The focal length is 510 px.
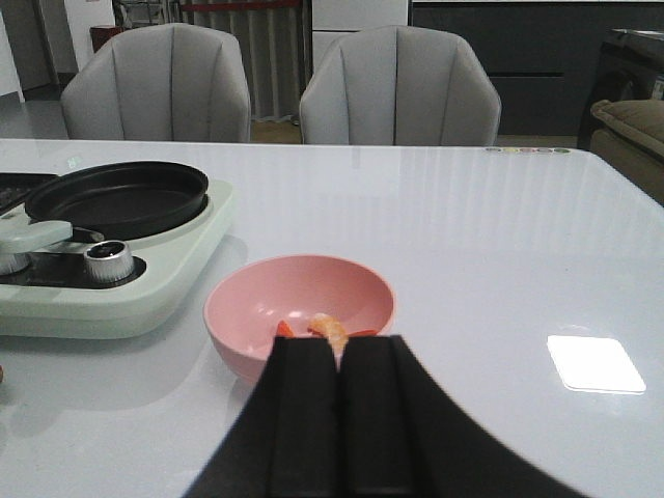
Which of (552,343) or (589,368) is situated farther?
(552,343)

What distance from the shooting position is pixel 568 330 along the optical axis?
0.415 m

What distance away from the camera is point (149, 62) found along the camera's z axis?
1.311 metres

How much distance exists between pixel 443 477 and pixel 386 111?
1.261 metres

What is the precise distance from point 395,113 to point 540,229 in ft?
2.491

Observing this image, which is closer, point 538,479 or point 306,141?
point 538,479

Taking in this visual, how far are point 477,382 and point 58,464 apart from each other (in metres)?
0.272

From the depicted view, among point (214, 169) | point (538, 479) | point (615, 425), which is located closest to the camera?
point (538, 479)

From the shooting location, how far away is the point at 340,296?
1.298ft

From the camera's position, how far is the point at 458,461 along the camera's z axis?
0.071m

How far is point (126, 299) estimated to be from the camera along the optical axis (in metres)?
0.349

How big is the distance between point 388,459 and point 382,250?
464 mm

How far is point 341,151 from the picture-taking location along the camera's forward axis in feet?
2.826

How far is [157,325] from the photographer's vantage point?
14.87 inches

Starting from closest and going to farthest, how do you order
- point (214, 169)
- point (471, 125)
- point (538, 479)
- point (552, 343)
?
point (538, 479) < point (552, 343) < point (214, 169) < point (471, 125)

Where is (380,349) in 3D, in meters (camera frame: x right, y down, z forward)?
(0.011, 0.024, 0.109)

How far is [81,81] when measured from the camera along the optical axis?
1.253 m

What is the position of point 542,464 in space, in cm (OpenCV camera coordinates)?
(12.4, 13.2, 30.1)

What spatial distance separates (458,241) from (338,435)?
1.614 ft

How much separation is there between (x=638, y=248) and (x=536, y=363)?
9.79 inches

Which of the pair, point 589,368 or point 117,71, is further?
point 117,71

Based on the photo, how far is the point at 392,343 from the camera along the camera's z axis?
0.361ft

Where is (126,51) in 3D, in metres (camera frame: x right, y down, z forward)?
(-0.511, -0.468, 1.297)
